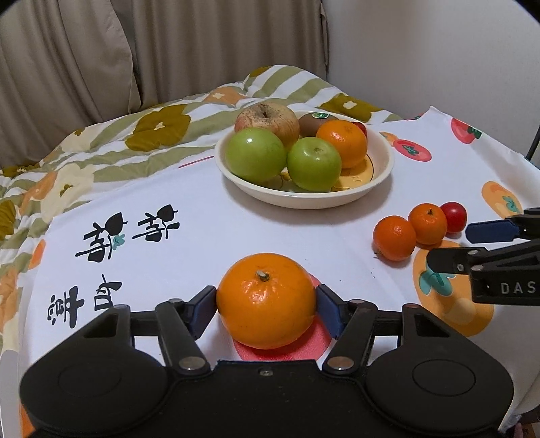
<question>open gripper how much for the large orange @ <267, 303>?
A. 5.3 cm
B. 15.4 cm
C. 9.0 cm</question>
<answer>A</answer>
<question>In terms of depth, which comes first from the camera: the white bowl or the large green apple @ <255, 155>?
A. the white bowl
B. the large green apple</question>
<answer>B</answer>
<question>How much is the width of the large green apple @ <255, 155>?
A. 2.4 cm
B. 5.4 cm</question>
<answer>B</answer>
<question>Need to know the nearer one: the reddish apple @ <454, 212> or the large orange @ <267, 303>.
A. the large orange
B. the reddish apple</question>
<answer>A</answer>
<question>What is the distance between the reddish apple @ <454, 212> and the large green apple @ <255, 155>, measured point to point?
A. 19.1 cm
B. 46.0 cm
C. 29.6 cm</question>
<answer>A</answer>
